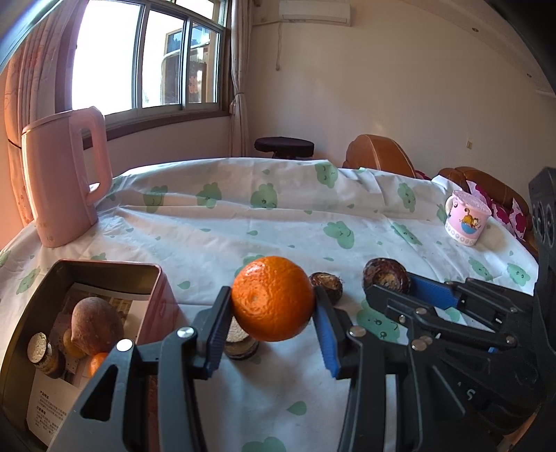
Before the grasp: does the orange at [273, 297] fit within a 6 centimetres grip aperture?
Yes.
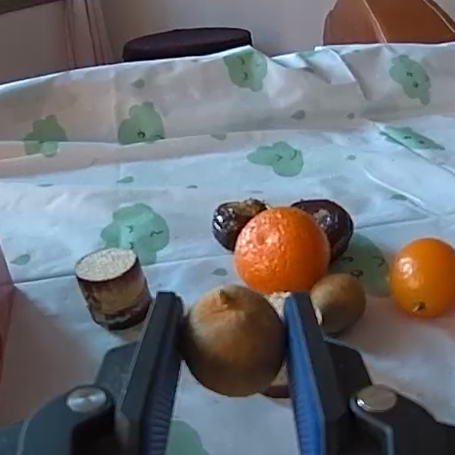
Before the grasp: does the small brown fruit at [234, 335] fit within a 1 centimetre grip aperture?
No.
